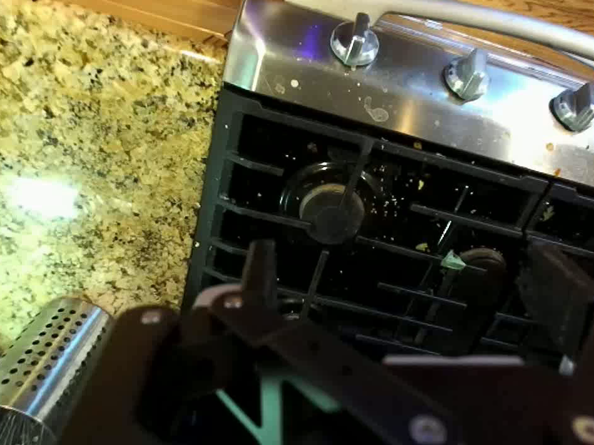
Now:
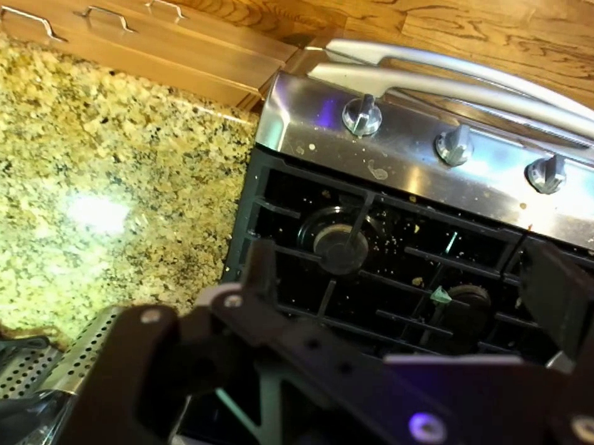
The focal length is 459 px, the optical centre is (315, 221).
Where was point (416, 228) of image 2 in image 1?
[420, 183]
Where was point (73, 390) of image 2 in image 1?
[9, 404]
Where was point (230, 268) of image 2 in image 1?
[200, 244]
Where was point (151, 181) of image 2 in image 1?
[95, 140]
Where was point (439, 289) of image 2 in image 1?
[450, 254]
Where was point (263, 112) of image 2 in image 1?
[231, 43]
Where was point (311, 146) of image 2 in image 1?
[293, 83]
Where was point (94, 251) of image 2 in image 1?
[32, 232]
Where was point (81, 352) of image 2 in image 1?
[19, 356]
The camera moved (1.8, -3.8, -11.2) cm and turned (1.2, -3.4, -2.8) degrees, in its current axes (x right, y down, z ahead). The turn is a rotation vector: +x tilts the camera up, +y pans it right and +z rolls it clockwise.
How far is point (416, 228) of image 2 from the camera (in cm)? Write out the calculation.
Match in image 1: (420, 183)
Lens distortion: small
With the camera's turn undone = (420, 183) rotated by (-1.2, 3.4, 2.8) degrees = (450, 198)
Disparity in x = 450 - 416 = 34 px
Pixels from centre = 450 - 315 = 135 px
Depth = (focal length * move right - pixels from centre * move ahead) / disparity = (459 * 1.8 - 135 * (-11.2)) / 34 = (826.2 - (-1512)) / 34 = 2338.2 / 34 = 68.8 cm
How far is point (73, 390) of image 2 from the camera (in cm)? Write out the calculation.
Match in image 1: (9, 404)
Lens distortion: small
With the camera's turn undone = (9, 404) rotated by (-1.2, 3.4, 2.8) degrees = (36, 394)
Disparity in x = 36 - 73 = -37 px
Pixels from centre = 36 - 315 = -279 px
Depth = (focal length * move right - pixels from centre * move ahead) / disparity = (459 * 1.8 - (-279) * (-11.2)) / (-37) = (826.2 - 3124.8) / (-37) = -2298.6 / (-37) = 62.1 cm
